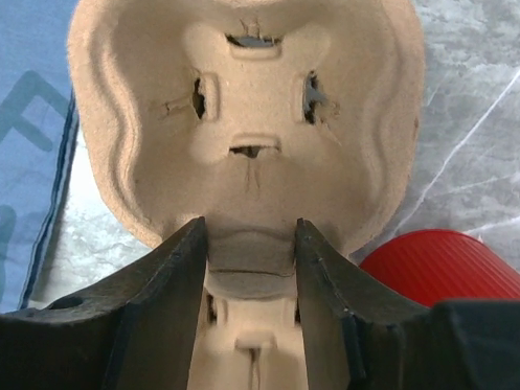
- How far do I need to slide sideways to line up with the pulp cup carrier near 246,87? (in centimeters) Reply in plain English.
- 0.2 cm left, approximately.
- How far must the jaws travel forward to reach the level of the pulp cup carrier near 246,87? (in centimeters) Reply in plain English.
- The pulp cup carrier near 246,87: 4.9 cm.
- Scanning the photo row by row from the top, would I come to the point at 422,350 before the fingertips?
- No.
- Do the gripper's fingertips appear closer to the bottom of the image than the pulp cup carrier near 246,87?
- Yes.
